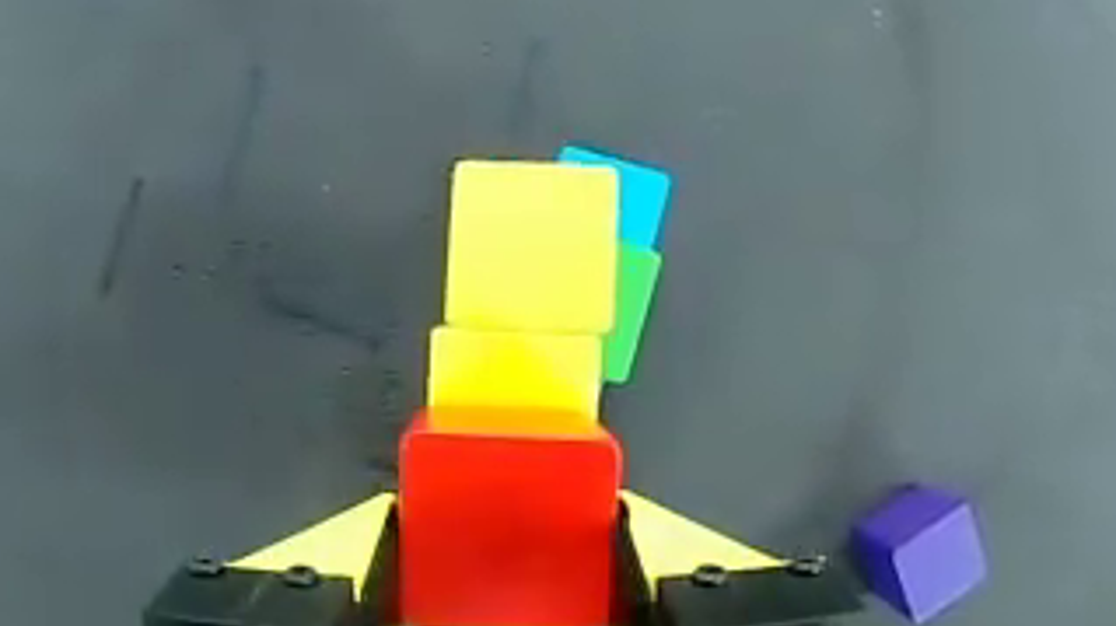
- Moving a pointer leftward across the image, is the red cube at pixel (505, 487) reached after the purple cube at pixel (914, 550)?
[1] no [2] yes
- 2
- To slide the top yellow cube at pixel (533, 225) horizontally in the image until it touches the purple cube at pixel (914, 550), which way does the top yellow cube at pixel (533, 225) move, right or left?
[1] right [2] left
- 1
- If the gripper always grabs whichever remaining object is closest to the camera, would it grab the red cube at pixel (505, 487) earlier than the purple cube at pixel (914, 550)?
[1] yes [2] no
- 1
